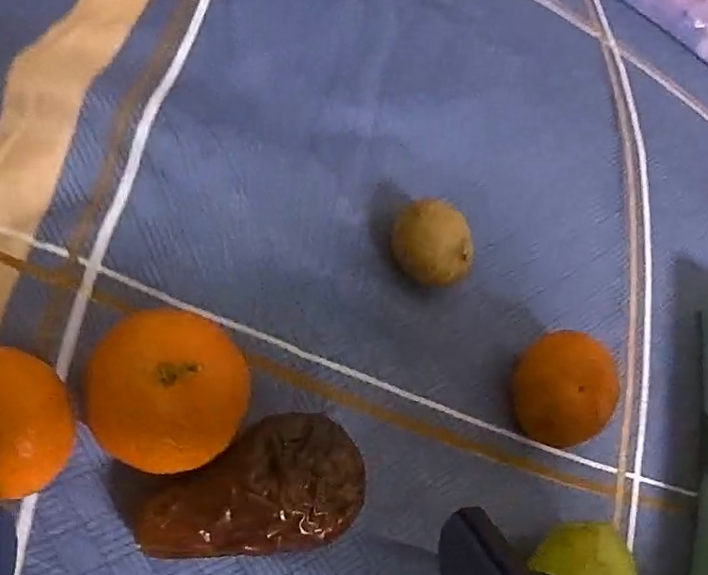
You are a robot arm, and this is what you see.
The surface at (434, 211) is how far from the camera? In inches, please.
~6.7 inches.

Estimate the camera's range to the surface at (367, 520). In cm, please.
~15.1 centimeters.

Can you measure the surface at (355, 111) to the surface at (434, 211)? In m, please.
~0.051 meters.

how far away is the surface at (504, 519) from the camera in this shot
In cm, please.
~16.7 centimeters.

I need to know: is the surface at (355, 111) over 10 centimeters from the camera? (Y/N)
Y.

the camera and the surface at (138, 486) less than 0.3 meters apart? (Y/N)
Y.

